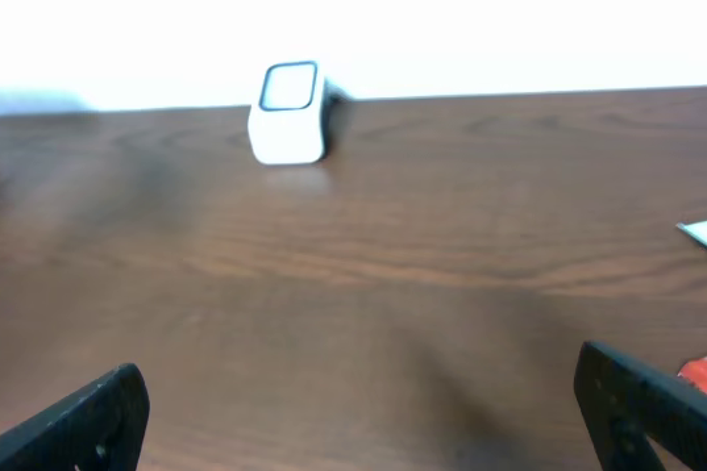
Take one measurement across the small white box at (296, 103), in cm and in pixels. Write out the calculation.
Real size ≈ 13.5 cm
Edge pixels: (296, 61), (296, 163)
Apparent size = 163 - 61 = 102 px
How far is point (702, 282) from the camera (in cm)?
34.0
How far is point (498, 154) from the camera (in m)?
0.500
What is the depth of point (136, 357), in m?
0.369
